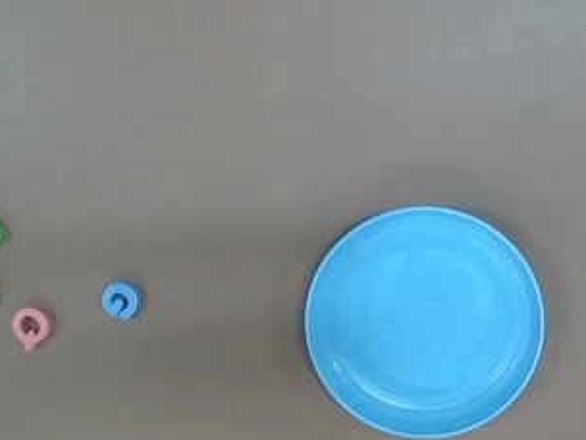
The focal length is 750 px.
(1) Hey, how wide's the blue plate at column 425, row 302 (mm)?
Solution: I'd put it at 196 mm.
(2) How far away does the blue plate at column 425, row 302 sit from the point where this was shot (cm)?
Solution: 63.5 cm or so.
